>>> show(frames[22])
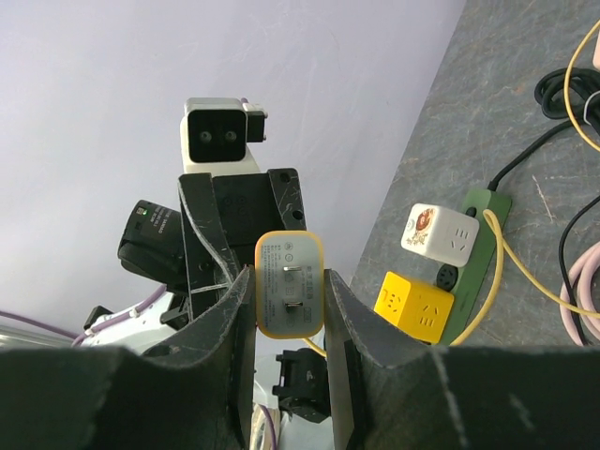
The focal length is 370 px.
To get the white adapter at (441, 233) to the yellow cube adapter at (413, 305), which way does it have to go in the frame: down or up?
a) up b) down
b) down
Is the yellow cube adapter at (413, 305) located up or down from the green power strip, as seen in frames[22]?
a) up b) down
b) down
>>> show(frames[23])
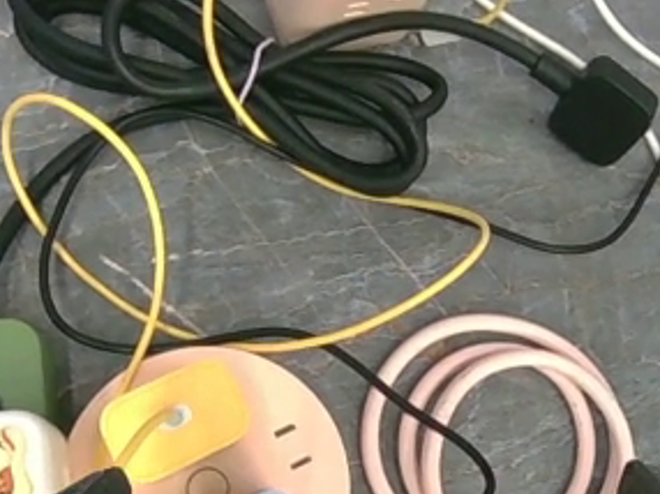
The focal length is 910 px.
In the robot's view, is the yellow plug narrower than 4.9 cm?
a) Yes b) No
a) Yes
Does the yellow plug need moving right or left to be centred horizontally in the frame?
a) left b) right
b) right
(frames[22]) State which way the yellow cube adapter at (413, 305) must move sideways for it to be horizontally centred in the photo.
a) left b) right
a) left
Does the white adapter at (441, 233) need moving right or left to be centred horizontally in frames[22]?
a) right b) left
b) left
